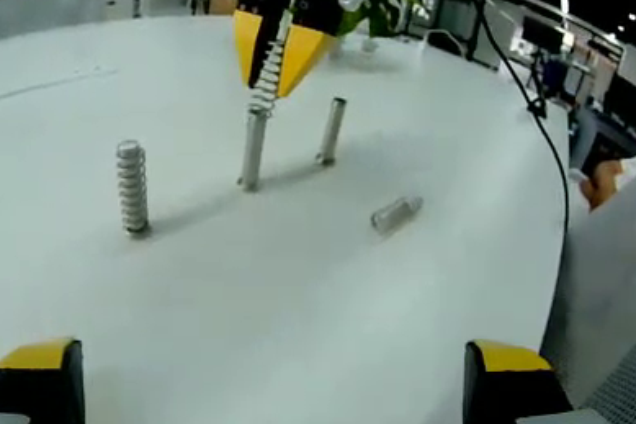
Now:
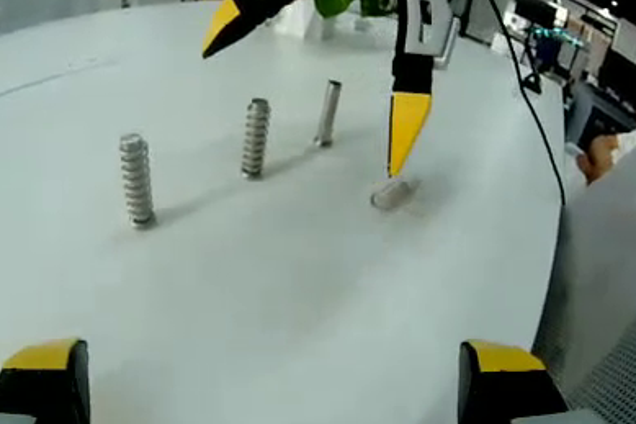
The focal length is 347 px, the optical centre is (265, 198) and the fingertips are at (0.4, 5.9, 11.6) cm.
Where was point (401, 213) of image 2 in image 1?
[402, 232]
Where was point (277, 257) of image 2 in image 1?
[272, 272]
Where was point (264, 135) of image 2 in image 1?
[260, 146]
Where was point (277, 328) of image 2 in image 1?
[271, 342]
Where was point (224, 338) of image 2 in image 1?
[217, 350]
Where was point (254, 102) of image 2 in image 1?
[252, 114]
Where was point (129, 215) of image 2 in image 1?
[124, 223]
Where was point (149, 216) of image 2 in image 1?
[144, 225]
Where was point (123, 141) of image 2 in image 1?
[120, 147]
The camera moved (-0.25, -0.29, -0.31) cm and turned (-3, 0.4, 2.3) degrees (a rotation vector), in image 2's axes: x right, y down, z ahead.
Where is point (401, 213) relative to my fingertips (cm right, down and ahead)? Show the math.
In image 1: (402, 232)
Lens distortion: small
Corrected for the turn = (402, 232) rotated by (3, -0.4, -2.3) degrees = (400, 208)
Shift in y = 208 - 213 = -5 px, too small to triangulate
Estimated depth ≈ 24.3 cm
Right of the camera ≈ 10.1 cm
Down from the camera ≈ 1.1 cm
Offset = (right, down, depth) - fingertips = (10.1, 1.1, 24.3) - (0.4, 5.9, 11.6) = (9.7, -4.8, 12.7) cm
Would closing now pinch that exact spot? no
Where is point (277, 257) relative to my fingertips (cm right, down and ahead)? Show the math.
In image 1: (272, 272)
Lens distortion: small
Corrected for the turn = (272, 272) rotated by (3, -0.4, -2.3) degrees = (272, 253)
Shift in x = 272 - 277 = -5 px, too small to triangulate
Estimated depth ≈ 19.8 cm
Right of the camera = (x - centre x) * depth / focal length = (277 - 265) * 19.8 / 347 = 0.7 cm
Down from the camera = (y - centre y) * depth / focal length = (257 - 198) * 19.8 / 347 = 3.4 cm
Offset = (right, down, depth) - fingertips = (0.7, 3.4, 19.8) - (0.4, 5.9, 11.6) = (0.3, -2.5, 8.2) cm
Would closing now pinch that exact spot? no
